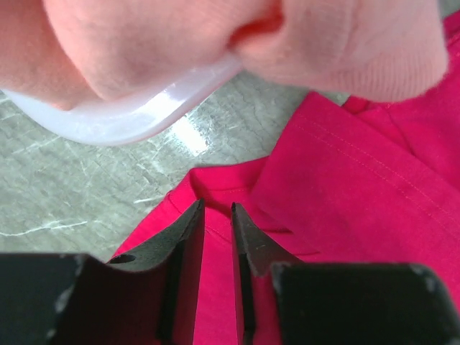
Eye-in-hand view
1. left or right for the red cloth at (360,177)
Going by the photo, right.
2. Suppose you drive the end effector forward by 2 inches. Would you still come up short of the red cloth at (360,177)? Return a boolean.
false
